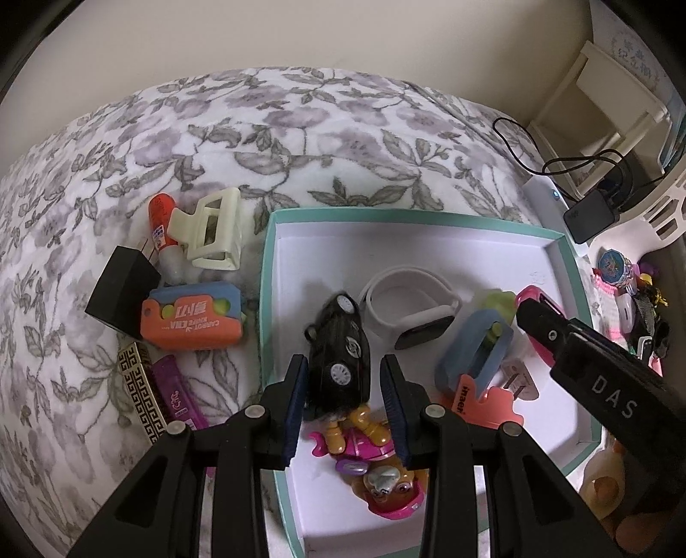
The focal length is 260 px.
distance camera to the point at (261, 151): 205 millimetres
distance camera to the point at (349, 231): 183 millimetres
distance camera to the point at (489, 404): 141 millimetres
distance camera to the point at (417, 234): 194 millimetres
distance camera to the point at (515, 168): 268 millimetres
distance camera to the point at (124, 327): 120 millimetres
